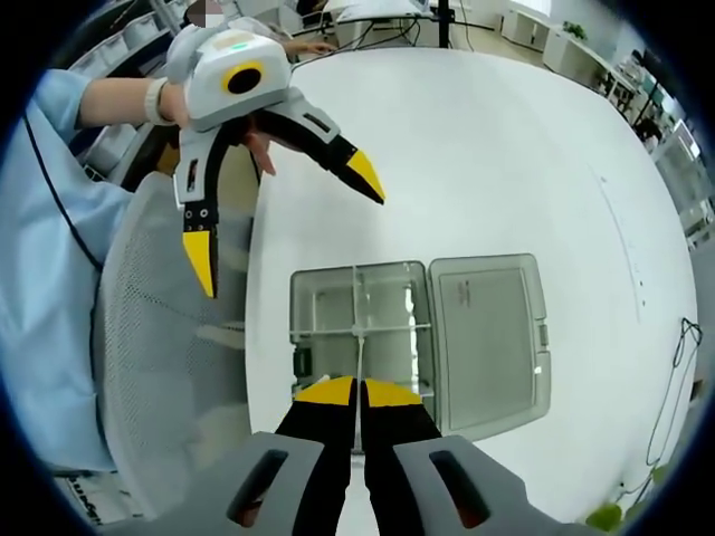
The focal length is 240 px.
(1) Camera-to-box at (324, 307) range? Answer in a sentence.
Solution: The camera sees the box at (324, 307) at a depth of 23.5 cm.
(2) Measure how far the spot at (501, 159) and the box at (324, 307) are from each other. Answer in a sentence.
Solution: The spot at (501, 159) and the box at (324, 307) sit about 30.3 cm from each other.
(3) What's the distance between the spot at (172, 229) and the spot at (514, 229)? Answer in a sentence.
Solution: The spot at (172, 229) and the spot at (514, 229) sit about 39.2 cm from each other.
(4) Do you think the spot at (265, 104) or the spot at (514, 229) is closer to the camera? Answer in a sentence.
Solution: Of the spot at (514, 229) and the spot at (265, 104), the one nearer the lens is the spot at (265, 104).
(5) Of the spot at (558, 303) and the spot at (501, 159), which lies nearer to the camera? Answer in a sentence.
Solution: Between the spot at (558, 303) and the spot at (501, 159), the one that comes first in depth is the spot at (558, 303).
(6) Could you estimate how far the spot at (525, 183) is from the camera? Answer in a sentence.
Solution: The camera is separated from the spot at (525, 183) by 24.1 cm.
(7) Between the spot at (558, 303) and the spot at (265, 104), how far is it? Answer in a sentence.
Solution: Taking depth into account, the spot at (265, 104) and the spot at (558, 303) are 34.1 cm apart.
